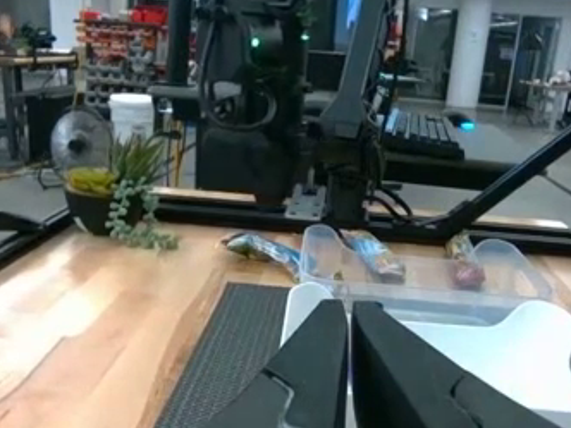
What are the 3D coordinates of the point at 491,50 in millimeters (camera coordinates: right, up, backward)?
(1570, 1246, -4235)

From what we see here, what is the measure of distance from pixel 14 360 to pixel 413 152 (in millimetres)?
690

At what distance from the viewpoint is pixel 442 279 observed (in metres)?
0.641

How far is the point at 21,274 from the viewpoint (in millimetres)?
614

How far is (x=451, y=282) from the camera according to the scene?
2.066 feet

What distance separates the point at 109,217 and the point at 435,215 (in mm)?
471

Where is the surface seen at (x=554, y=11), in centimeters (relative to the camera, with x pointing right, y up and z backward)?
(199.2, 150.0, -408.7)

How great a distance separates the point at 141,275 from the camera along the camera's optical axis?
2.052 ft

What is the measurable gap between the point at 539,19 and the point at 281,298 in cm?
429.8

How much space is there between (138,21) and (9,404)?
13.700 feet

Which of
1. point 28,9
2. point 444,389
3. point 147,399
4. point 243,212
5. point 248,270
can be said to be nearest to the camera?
point 444,389

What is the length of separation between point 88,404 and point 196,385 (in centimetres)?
8.0

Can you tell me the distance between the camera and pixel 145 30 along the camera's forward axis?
13.741 ft

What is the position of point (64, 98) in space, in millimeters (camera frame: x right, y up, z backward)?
(-1525, 793, -3883)

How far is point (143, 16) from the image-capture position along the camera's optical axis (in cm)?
420.2

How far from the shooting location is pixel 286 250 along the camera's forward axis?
68.6 centimetres

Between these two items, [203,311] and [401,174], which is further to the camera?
[401,174]

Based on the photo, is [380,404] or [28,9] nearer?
[380,404]

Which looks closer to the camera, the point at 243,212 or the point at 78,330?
the point at 78,330

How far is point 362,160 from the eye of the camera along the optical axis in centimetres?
75.4

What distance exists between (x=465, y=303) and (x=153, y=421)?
0.872ft

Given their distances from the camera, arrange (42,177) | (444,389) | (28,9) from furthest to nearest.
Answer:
(28,9) > (42,177) > (444,389)

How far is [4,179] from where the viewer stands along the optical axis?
366.1 centimetres
